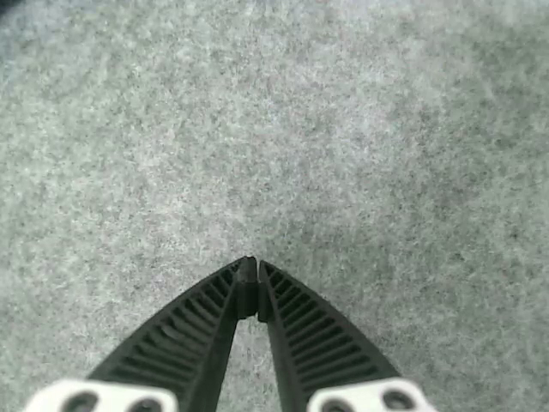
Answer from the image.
**Question:** Of point [210, 130] and point [286, 316], which lies nearer to the camera?
**Answer:** point [286, 316]

**Question:** Of point [127, 124] and point [145, 339], which lies nearer to the camera?
**Answer:** point [145, 339]

**Question:** Of point [377, 368] and point [361, 45], which lies nearer to the camera?
**Answer:** point [377, 368]

**Question:** From where this photo was taken, how far away is point [347, 265]? (in inches)
**Answer:** 5.3

